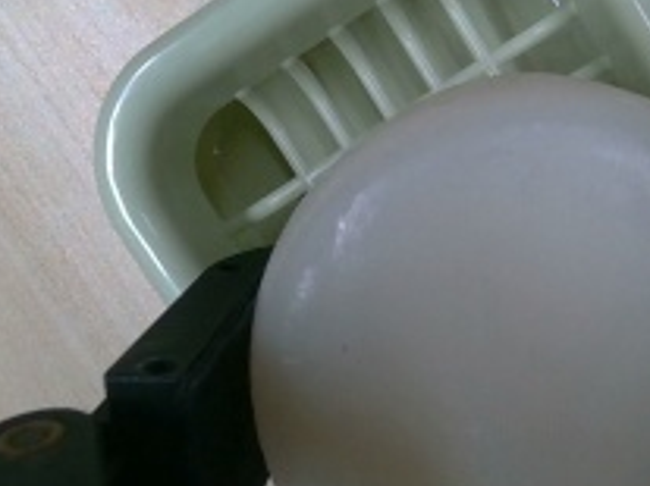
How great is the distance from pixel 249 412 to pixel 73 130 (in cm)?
8.1

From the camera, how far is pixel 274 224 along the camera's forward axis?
11.9 centimetres

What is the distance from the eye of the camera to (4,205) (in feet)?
0.481

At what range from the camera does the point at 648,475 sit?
0.219 feet

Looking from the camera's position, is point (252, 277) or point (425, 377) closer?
point (425, 377)

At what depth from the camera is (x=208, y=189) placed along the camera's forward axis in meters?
0.114

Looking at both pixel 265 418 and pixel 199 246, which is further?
pixel 199 246

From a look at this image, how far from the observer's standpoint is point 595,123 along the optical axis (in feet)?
0.207

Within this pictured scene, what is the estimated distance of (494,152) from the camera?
0.065 m

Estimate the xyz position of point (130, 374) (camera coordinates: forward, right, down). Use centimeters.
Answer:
(7.1, -1.8, 1.3)

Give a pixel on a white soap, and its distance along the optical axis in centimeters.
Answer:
[541, 346], 6.6 centimeters

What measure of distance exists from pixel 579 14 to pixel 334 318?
0.189 feet

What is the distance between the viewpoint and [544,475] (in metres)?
0.069

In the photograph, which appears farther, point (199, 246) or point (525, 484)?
point (199, 246)

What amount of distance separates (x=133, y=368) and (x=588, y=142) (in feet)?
0.164

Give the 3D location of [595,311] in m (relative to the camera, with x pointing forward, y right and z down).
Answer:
(0.065, 0.027, 0.007)

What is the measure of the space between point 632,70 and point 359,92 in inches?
1.73

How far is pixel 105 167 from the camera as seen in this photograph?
0.343ft
